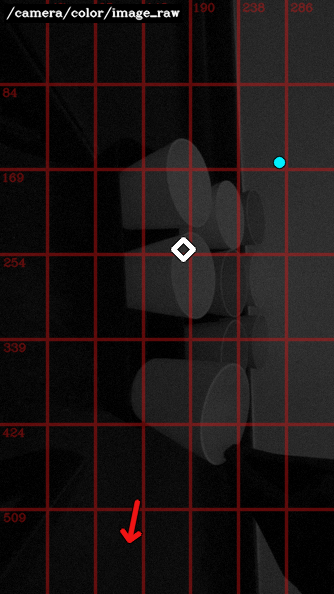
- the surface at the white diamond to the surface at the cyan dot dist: 29.8 cm
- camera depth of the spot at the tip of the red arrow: 31.6 cm
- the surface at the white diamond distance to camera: 29.0 cm
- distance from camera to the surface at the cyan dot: 47.7 cm
